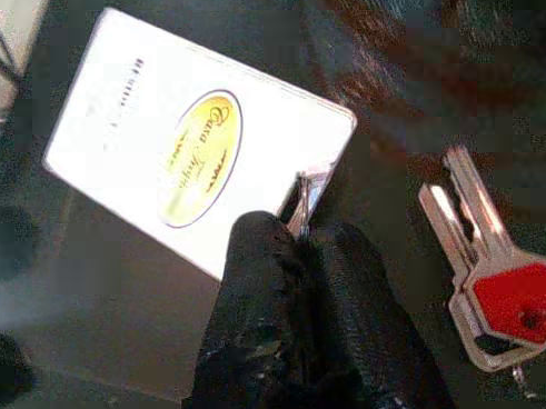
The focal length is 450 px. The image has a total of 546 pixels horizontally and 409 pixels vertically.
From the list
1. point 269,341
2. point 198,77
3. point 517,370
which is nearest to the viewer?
point 269,341

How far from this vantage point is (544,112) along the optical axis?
0.12 metres

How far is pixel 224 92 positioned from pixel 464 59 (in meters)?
0.07

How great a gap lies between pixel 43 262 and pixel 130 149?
0.07 metres

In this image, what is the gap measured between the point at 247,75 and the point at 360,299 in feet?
0.30

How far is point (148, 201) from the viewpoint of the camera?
0.15 m

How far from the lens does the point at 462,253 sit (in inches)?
4.31

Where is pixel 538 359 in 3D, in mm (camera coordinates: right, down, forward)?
(62, 36, 105)

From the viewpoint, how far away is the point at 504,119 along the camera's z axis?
0.12 meters

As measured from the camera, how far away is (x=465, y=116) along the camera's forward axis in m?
0.12

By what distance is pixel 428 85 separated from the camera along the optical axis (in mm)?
126

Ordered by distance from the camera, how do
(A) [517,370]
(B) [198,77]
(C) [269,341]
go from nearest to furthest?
(C) [269,341]
(A) [517,370]
(B) [198,77]

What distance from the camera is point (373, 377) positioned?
5.7cm

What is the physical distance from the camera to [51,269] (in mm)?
183

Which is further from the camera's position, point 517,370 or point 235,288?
point 517,370

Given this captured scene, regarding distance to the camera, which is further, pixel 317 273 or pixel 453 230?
pixel 453 230

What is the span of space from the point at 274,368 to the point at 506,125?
96 millimetres

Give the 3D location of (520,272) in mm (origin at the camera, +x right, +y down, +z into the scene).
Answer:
(55, 15, 101)

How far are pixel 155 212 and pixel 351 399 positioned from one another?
0.10m

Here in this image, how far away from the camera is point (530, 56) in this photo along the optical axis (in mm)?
120

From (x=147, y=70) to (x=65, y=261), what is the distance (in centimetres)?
8.4

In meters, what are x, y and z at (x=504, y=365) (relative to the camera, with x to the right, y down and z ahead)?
(0.053, 0.037, 0.103)

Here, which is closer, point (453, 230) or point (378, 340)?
point (378, 340)
